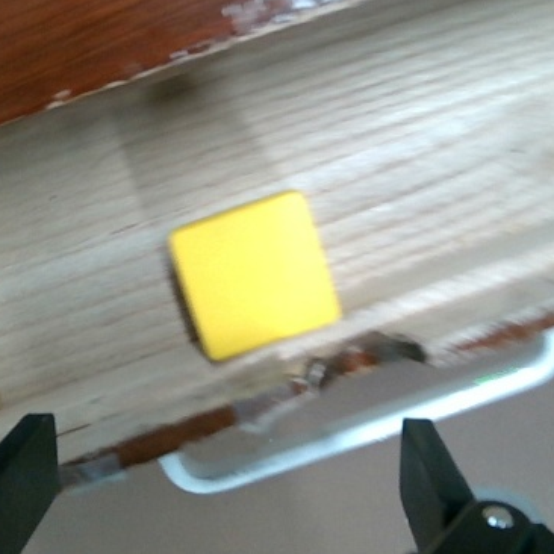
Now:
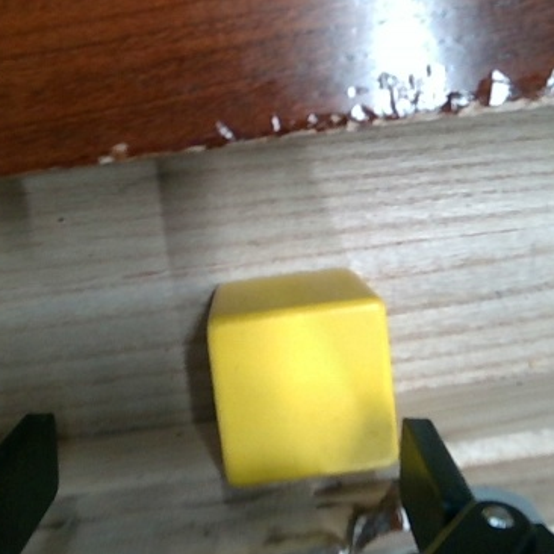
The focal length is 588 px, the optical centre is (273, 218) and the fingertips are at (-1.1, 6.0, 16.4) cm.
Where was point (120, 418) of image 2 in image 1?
[130, 350]
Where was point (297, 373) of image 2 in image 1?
[246, 260]
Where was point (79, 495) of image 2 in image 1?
[101, 397]
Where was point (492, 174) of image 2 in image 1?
[389, 90]
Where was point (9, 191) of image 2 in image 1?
[8, 183]
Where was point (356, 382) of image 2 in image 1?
[294, 259]
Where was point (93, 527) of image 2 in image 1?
[112, 415]
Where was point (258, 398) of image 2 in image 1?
[220, 287]
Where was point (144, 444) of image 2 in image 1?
[150, 362]
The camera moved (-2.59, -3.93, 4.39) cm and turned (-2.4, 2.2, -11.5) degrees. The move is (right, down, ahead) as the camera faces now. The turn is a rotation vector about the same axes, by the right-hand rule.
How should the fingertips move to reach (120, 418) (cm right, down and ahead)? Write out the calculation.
Same point in image 1: (130, 350)
Lens distortion: small
Corrected for the turn = (130, 350) rotated by (2.4, -2.2, 11.5) degrees = (86, 292)
Disparity in y = 292 - 418 = -126 px
Pixels from centre = 292 - 218 = 74 px
Depth = (focal length · move down - pixels from centre · move ahead) / disparity = (588 · (-3.93) - 74 · 4.39) / (-126) = (-2310.84 - 324.86) / (-126) = -2635.7 / (-126) = 20.9 cm
Right of the camera = (x - centre x) · depth / focal length = (120 - 273) · 20.9 / 588 = -5.4 cm
Down from the camera = (y - centre y) · depth / focal length = (418 - 218) · 20.9 / 588 = 7.1 cm
Offset = (right, down, depth) - fingertips = (-5.4, 7.1, 20.9) - (-1.1, 6.0, 16.4) = (-4.3, 1.1, 4.5) cm
Between the fingers? no
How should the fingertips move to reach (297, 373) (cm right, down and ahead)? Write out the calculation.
Same point in image 1: (246, 260)
Lens distortion: small
Corrected for the turn = (246, 260) rotated by (2.4, -2.2, 11.5) degrees = (218, 227)
Disparity in y = 227 - 373 = -146 px
Pixels from centre = 227 - 218 = 9 px
Depth = (focal length · move down - pixels from centre · move ahead) / disparity = (588 · (-3.93) - 9 · 4.39) / (-146) = (-2310.84 - 39.51) / (-146) = -2350.35 / (-146) = 16.1 cm
Right of the camera = (x - centre x) · depth / focal length = (297 - 273) · 16.1 / 588 = 0.7 cm
Down from the camera = (y - centre y) · depth / focal length = (373 - 218) · 16.1 / 588 = 4.2 cm
Offset = (right, down, depth) - fingertips = (0.7, 4.2, 16.1) - (-1.1, 6.0, 16.4) = (1.8, -1.8, -0.3) cm
Between the fingers? maybe
